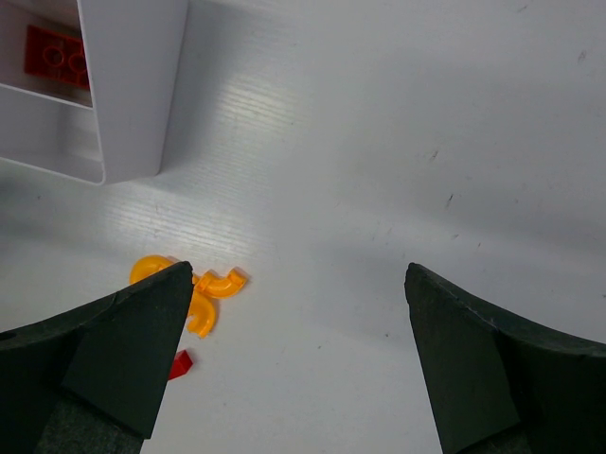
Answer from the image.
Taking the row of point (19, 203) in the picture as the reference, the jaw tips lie below it.
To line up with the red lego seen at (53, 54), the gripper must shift left.
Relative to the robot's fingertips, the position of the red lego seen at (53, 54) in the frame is higher.
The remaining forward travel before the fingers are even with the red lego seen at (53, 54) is 7.0 inches.
